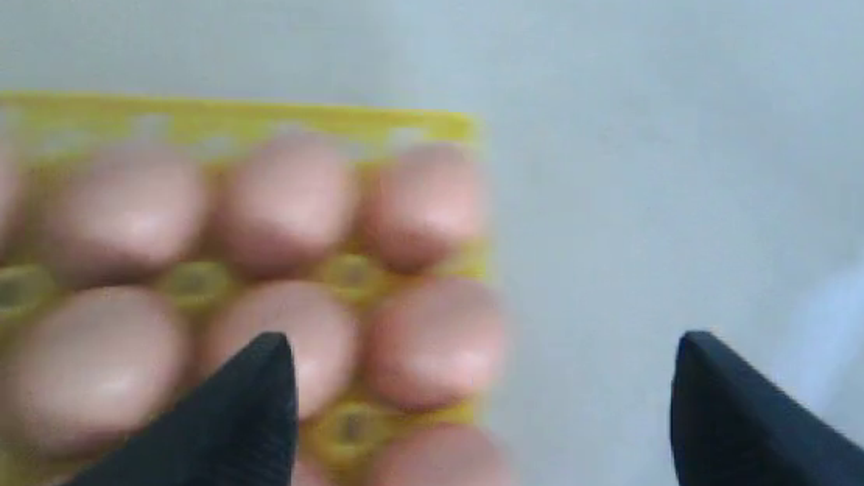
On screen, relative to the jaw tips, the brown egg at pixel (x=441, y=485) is lower.
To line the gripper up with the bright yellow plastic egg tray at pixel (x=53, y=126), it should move 0.133 metres to the left and 0.004 metres up.
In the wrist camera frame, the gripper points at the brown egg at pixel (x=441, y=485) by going down.
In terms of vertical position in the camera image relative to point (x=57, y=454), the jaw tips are further up.
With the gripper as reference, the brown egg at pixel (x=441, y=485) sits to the left.
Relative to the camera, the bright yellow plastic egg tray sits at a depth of 0.236 metres.
